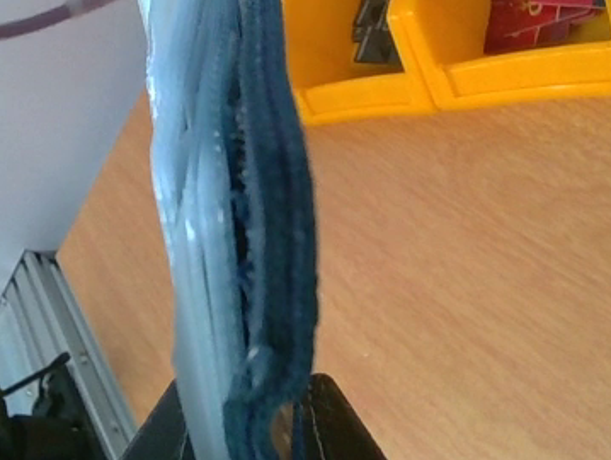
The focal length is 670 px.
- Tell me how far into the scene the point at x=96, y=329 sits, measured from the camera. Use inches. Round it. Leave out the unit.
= 27
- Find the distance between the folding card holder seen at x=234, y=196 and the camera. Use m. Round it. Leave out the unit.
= 0.07
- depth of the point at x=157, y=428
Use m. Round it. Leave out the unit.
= 0.07
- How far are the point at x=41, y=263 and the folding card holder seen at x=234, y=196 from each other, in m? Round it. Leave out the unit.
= 0.85
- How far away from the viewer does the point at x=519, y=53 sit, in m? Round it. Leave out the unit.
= 0.36
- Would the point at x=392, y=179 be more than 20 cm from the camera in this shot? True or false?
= true
